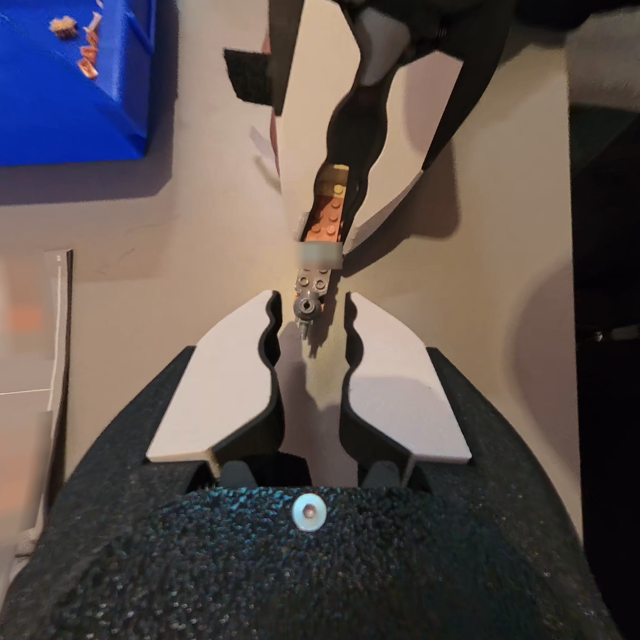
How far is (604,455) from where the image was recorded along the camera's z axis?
0.171m

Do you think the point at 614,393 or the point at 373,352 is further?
the point at 614,393

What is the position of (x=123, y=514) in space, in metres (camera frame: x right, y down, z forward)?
(-0.036, 0.036, 0.051)

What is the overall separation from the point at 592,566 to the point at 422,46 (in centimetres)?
28.4

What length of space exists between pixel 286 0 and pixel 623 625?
335 millimetres

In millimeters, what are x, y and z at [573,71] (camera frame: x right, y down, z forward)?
(924, -906, 1049)

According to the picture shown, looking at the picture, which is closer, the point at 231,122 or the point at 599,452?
the point at 599,452

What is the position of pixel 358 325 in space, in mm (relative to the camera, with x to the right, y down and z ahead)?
(14, 2, 102)

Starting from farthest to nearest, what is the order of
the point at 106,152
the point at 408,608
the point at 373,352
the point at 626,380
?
1. the point at 106,152
2. the point at 626,380
3. the point at 373,352
4. the point at 408,608

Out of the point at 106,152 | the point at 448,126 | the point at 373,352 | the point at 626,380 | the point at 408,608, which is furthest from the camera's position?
the point at 106,152

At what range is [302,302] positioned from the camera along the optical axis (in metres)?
0.134

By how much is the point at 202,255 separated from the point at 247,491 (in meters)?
0.174

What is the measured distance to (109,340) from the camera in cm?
18.4

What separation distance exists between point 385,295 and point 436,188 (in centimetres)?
8.4

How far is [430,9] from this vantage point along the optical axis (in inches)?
4.33

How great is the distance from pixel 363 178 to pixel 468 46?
0.201ft

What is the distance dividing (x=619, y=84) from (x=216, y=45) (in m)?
1.532

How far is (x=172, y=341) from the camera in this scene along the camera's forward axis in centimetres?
18.3

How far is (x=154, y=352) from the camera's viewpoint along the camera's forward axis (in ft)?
0.599

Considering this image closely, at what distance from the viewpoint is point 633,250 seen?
6.83 inches

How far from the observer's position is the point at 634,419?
0.159 meters

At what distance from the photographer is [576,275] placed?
0.643ft

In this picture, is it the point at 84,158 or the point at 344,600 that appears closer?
the point at 344,600
